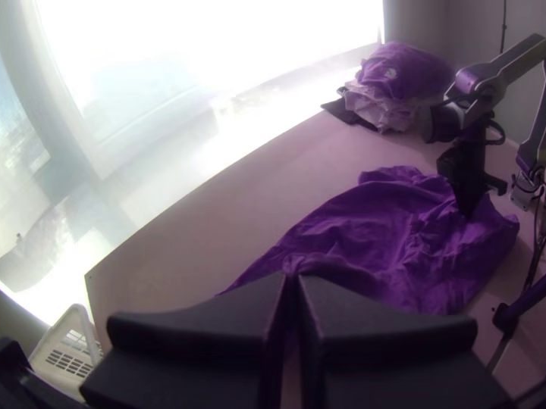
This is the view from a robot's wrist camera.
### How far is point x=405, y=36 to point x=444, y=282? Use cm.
134.1 cm

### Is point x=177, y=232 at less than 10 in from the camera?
Nope

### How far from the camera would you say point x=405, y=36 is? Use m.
1.075 m

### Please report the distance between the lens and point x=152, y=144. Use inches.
26.4 in

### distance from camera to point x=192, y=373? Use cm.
3.7 cm

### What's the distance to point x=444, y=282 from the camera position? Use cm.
36.4 cm

